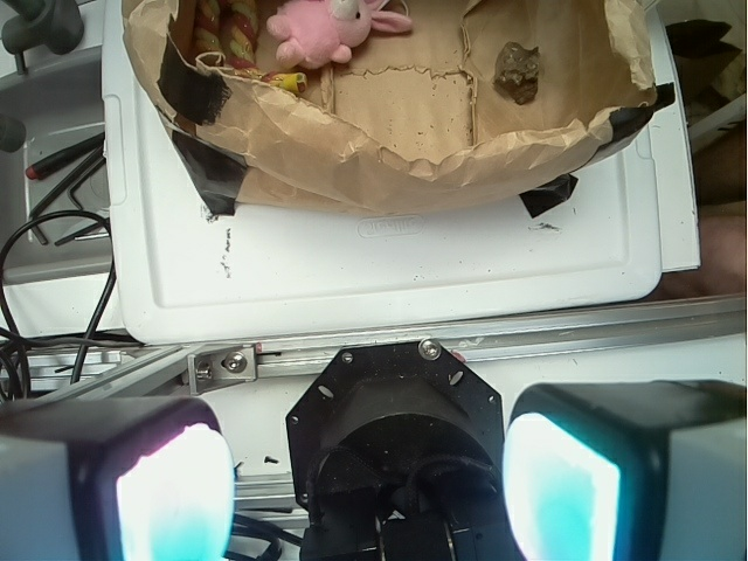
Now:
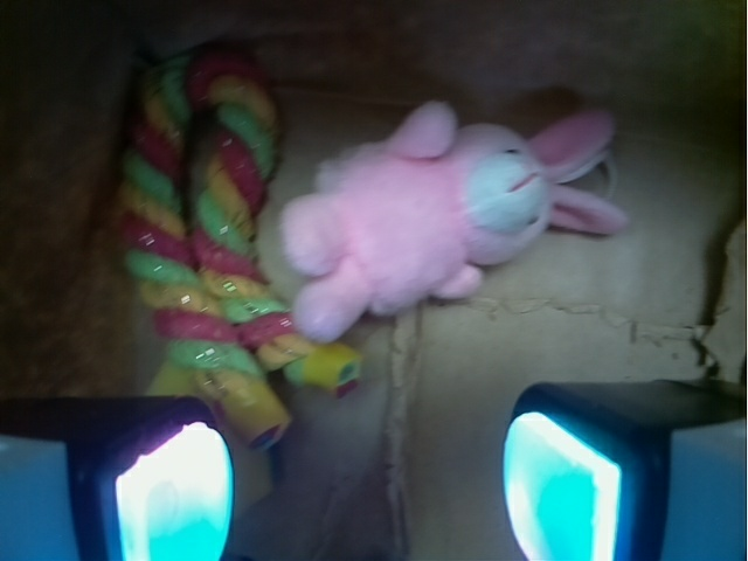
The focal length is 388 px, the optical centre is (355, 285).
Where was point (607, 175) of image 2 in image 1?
[405, 9]
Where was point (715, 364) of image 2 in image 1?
[475, 81]
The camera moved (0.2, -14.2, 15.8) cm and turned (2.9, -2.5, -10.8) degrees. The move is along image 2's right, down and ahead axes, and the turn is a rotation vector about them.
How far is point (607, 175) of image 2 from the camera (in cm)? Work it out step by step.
Same point in image 1: (405, 9)
Lens distortion: too large to triangulate
Estimated depth ≈ 12.3 cm
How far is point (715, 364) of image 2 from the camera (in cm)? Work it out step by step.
Same point in image 1: (475, 81)
Lens distortion: too large to triangulate
Estimated depth ≈ 11.9 cm
